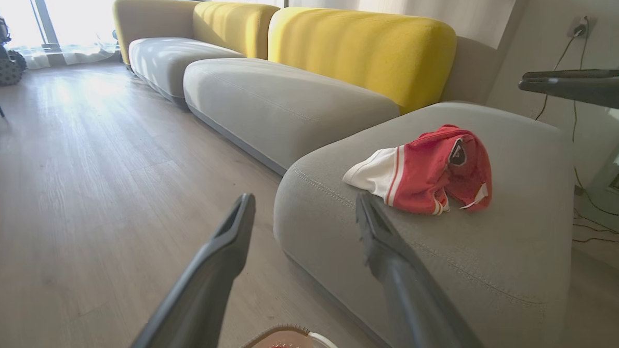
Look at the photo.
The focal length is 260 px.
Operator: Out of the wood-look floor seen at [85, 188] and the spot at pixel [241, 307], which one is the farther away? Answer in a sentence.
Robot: The wood-look floor seen at [85, 188] is the more distant one.
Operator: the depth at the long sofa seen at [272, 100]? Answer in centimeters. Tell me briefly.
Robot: Somewhere near 96.5cm.
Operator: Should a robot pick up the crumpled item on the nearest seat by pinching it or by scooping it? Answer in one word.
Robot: Pinching
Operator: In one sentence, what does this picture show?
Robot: A gripper's dark jaws reach towards a grey and yellow sofa with a crumpled red and white garment on its nearest seat, in a sunlit room with a wood-look floor.
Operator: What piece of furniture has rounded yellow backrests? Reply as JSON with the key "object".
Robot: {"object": "sofa"}
